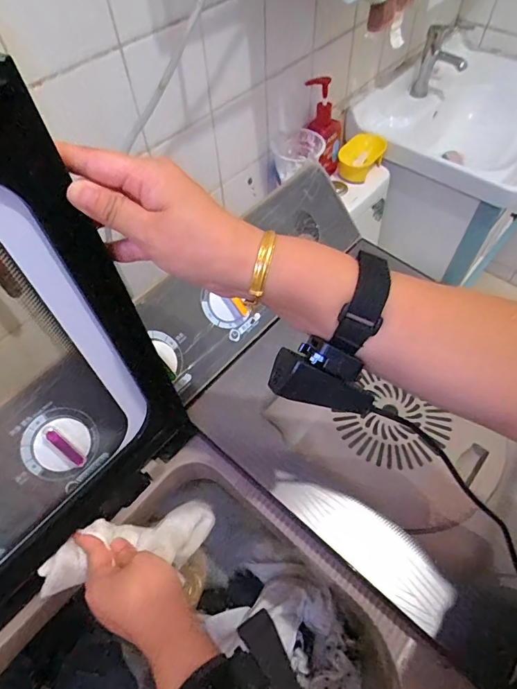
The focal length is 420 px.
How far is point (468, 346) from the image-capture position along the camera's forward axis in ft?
0.896

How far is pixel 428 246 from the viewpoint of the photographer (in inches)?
51.65

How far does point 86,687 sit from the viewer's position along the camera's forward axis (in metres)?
0.627

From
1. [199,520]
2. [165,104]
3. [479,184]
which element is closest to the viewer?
[199,520]

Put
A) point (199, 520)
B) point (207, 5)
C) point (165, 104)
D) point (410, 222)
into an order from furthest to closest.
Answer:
point (410, 222), point (165, 104), point (207, 5), point (199, 520)

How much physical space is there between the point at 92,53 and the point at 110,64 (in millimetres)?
31

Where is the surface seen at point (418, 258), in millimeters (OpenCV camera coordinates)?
(516, -278, 1361)

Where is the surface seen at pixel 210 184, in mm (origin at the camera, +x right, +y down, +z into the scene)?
(-105, -350, 926)

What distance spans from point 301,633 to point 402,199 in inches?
42.17

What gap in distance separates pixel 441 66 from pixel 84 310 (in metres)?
1.377

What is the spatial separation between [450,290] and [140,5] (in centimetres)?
61.9

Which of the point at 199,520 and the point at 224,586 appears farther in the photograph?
the point at 224,586

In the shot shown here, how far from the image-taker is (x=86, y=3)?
55.1cm

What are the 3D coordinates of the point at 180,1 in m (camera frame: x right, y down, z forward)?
(-0.119, -0.523, 0.644)

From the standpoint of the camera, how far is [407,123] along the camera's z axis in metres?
1.327

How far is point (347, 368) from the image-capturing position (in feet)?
0.914

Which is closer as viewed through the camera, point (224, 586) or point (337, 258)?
point (337, 258)

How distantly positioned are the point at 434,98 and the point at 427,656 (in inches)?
58.04

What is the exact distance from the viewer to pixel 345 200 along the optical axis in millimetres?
1142

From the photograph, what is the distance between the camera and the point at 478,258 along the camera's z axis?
4.767ft

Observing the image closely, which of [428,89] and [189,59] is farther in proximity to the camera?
[428,89]

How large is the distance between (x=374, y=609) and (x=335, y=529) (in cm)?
8.9

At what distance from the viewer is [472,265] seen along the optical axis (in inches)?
58.26
